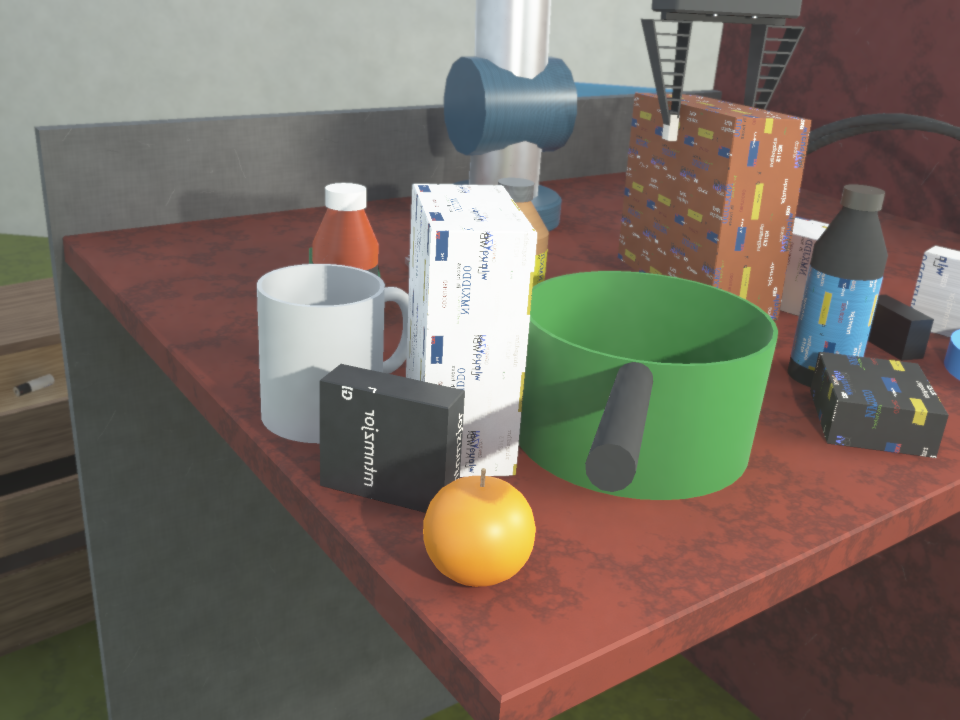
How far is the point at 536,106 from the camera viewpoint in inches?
42.33

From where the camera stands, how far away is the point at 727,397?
0.592 metres

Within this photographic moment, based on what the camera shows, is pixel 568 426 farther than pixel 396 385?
Yes

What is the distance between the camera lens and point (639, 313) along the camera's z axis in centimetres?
73.5

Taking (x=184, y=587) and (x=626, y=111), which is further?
(x=626, y=111)

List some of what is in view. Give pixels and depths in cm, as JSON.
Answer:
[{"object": "box", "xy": [714, 195], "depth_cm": 74.8}]

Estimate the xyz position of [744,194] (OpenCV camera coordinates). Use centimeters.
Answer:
(20.1, -12.6, 73.4)

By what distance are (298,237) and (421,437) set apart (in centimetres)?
55.7

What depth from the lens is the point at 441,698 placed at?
167.1 centimetres

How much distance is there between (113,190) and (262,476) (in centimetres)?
51.9

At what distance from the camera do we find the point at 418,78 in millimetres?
3537

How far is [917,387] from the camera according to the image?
710 millimetres

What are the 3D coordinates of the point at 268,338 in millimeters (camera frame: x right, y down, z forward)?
(-139, -14, 634)

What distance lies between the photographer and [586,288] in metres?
0.721

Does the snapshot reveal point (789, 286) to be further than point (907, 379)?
Yes

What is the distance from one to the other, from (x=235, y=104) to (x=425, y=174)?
8.579 ft

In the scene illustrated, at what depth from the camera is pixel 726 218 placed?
0.737m

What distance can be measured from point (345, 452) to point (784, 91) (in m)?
1.089
